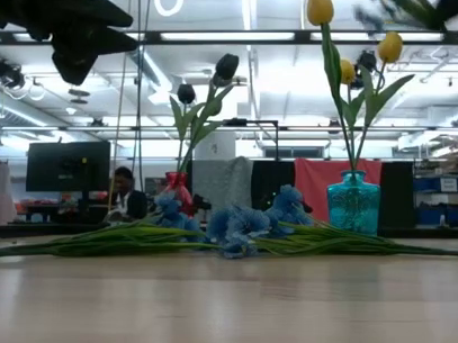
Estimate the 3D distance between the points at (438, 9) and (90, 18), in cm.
45.1
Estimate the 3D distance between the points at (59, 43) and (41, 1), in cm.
7.1
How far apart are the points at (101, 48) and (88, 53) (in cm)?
1.8
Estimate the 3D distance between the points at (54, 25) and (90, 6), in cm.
6.6
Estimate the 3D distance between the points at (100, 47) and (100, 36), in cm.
1.6
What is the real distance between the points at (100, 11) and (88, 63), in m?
0.123
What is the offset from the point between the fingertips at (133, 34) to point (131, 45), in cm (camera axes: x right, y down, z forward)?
-0.7, 0.7, 1.3
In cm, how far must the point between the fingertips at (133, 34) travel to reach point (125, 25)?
1.8
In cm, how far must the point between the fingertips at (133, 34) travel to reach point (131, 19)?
1.9
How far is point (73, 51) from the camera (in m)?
0.387
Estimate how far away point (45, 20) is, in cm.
36.9
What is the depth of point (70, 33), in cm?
39.7
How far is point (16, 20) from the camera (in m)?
0.365
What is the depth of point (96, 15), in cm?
34.6
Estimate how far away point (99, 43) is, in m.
0.390
